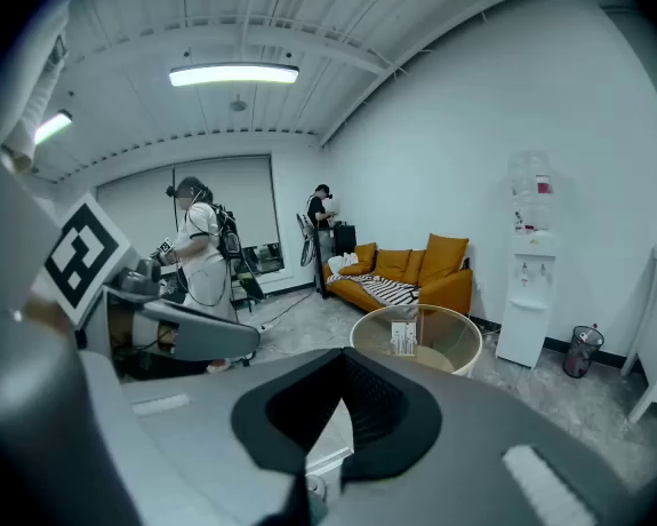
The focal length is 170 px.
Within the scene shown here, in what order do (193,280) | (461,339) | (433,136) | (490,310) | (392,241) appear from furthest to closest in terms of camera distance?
(392,241) → (433,136) → (490,310) → (193,280) → (461,339)

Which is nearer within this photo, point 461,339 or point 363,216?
point 461,339

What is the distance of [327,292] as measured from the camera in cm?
247.1

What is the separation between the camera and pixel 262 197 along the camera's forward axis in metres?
2.934

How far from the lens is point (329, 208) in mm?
2820

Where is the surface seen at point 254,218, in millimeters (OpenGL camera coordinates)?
(-1326, 778, -2915)

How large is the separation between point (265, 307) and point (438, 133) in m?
2.940

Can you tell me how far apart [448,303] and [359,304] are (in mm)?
839

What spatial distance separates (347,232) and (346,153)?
1.263 meters

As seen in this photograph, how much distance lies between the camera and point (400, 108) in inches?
53.39

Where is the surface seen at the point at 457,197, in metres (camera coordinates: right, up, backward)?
(1.036, 0.537, -1.126)

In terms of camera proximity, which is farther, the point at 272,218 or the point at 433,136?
the point at 272,218

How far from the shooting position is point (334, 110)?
84.87 inches

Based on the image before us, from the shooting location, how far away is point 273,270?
10.136ft

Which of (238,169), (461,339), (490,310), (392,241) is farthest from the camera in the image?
(238,169)

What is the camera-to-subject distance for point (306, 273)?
318.5cm

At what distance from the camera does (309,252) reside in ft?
8.302

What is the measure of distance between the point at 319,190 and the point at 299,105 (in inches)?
52.13

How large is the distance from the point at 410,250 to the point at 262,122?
2950 mm

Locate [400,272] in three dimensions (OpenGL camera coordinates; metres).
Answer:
(0.709, -0.097, -1.607)

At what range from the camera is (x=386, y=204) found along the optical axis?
191.2 centimetres

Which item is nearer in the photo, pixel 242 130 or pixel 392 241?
pixel 392 241

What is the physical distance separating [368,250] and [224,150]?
2883 millimetres
